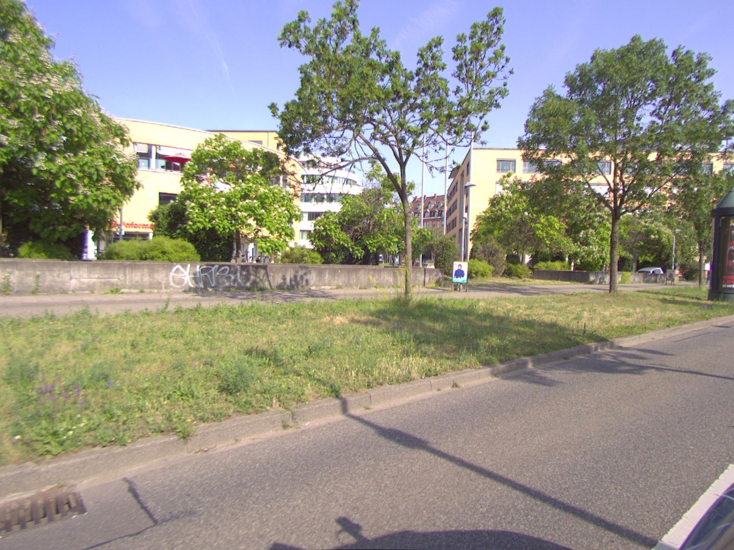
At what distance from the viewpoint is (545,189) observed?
73.5ft

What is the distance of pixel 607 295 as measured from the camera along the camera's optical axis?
19.0 m

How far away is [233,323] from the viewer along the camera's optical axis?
8607 mm

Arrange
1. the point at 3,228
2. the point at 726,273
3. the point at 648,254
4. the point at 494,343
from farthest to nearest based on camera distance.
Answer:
the point at 648,254
the point at 726,273
the point at 3,228
the point at 494,343

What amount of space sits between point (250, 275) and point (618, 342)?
11.3 meters

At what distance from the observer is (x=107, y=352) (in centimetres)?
606

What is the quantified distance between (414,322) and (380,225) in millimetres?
19148

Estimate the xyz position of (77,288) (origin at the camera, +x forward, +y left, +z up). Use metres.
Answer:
(12.54, 7.92, -0.34)

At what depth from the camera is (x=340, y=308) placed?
10.7 meters

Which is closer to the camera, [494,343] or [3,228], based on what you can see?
[494,343]

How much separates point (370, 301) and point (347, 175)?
328 cm

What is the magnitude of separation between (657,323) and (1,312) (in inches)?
580

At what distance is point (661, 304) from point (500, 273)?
16965 millimetres

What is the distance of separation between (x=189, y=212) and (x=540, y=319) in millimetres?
14755

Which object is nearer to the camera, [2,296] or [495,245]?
[2,296]

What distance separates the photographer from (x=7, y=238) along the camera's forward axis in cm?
1634

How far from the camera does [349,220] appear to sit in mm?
25592

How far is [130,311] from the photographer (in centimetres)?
933

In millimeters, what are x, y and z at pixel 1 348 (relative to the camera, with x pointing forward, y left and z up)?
(5962, 4753, -920)

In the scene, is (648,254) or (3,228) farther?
(648,254)

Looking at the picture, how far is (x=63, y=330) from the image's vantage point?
7149 mm

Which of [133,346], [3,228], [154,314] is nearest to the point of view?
[133,346]

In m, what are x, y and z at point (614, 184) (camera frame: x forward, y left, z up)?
(19.50, -10.68, 3.76)
